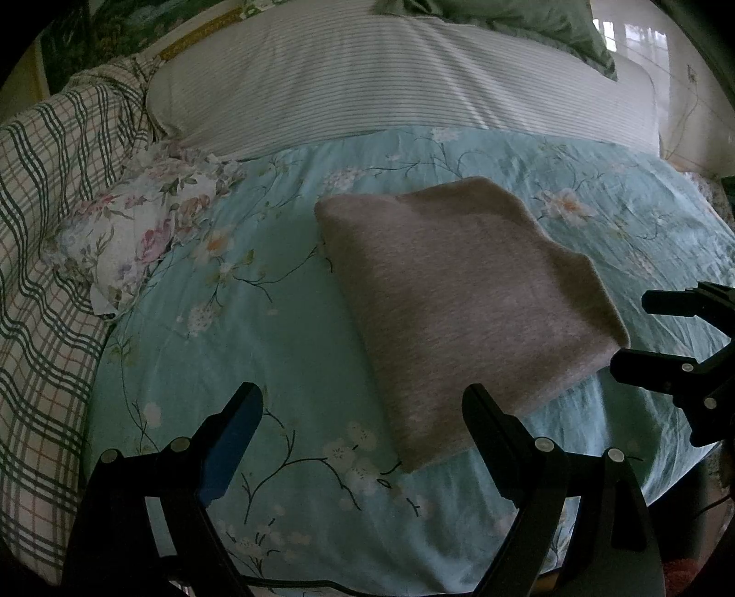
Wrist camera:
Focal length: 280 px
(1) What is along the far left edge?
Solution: It is a plaid cloth with dark and reddish lines on a pale background.
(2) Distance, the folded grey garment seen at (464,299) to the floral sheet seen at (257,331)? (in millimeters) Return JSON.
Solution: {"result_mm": 216}
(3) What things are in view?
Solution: Folded greyish-brown cloth, blue floral sheet, plaid cloth, ruffled floral fabric, striped white cover, green pillow, black gripper parts
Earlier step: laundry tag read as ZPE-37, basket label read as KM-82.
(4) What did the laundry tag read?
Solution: ZPE-37
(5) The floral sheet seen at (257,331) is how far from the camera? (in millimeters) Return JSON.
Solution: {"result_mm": 299}
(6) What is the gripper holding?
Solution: Nothing
